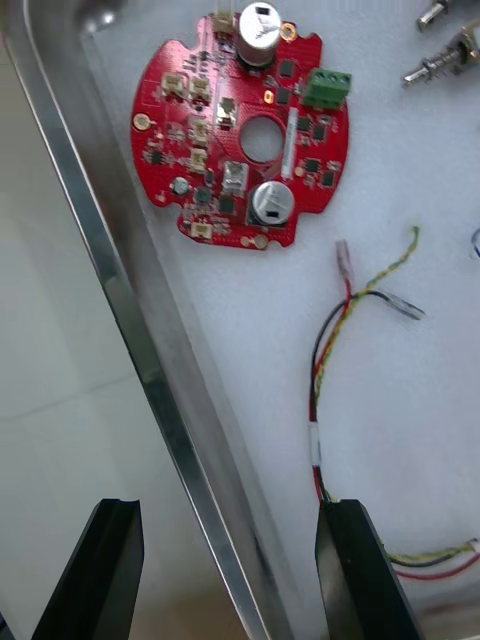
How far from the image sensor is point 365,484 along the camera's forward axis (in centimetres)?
19.5

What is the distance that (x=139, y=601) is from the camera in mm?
224

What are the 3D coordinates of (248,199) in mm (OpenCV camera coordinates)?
(7, -51, 167)

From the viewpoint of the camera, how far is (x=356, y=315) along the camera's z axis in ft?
0.592

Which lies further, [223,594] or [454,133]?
[223,594]

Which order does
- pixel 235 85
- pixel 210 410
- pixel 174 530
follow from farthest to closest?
pixel 174 530 → pixel 210 410 → pixel 235 85

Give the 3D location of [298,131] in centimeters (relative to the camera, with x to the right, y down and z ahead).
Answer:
(2.8, -7.8, 16.3)

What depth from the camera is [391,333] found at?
181 mm

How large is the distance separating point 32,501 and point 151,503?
6.8 centimetres

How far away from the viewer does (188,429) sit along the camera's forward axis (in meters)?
0.170

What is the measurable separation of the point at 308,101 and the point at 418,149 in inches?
2.03

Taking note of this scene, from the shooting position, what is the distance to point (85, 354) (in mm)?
200

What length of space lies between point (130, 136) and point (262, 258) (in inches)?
2.95

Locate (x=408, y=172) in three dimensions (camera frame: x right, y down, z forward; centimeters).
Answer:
(7.6, -6.3, 16.8)

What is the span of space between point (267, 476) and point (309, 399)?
4.8 cm

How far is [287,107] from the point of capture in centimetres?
16.1

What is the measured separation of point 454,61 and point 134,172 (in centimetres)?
14.0

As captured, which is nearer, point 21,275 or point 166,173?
point 166,173

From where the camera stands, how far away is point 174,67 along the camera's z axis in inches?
6.12

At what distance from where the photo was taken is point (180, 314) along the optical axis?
186mm

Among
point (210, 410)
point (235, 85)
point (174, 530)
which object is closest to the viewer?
point (235, 85)

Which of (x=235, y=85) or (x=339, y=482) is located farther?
(x=339, y=482)

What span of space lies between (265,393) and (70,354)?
100 millimetres
